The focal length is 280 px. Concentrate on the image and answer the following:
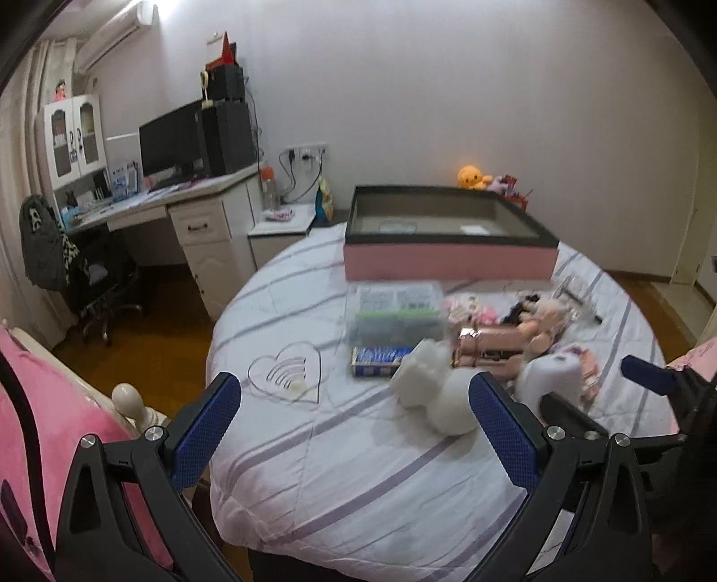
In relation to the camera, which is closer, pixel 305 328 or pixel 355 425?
pixel 355 425

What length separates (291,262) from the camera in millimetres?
358

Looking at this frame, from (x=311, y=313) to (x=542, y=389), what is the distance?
211mm

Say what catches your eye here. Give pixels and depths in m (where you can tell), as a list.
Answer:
- round table (359, 470): 0.141 m
- pink box (448, 264): 0.298 m
- clear plastic case (397, 309)
- rose-gold cylinder (489, 343): 0.174 m
- blue packet (381, 361): 0.201 m

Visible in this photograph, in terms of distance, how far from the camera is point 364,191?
0.472 metres

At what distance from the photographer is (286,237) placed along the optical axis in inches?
47.02

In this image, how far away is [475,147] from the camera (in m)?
1.199

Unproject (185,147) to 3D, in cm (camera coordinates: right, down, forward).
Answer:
(-90.9, -80.5, 115.2)

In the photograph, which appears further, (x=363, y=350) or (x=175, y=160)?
(x=175, y=160)

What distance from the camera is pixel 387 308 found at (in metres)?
0.224

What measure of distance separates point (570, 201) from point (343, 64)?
1.548 metres

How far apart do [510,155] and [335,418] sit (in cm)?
158.6

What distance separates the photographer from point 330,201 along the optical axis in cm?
133.9

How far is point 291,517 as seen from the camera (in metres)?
0.119

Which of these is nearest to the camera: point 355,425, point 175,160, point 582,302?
point 355,425

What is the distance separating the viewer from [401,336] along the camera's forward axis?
22.2cm

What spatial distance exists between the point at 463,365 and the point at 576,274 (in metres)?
0.283

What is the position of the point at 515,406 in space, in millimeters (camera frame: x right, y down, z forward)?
(55, 38, 76)
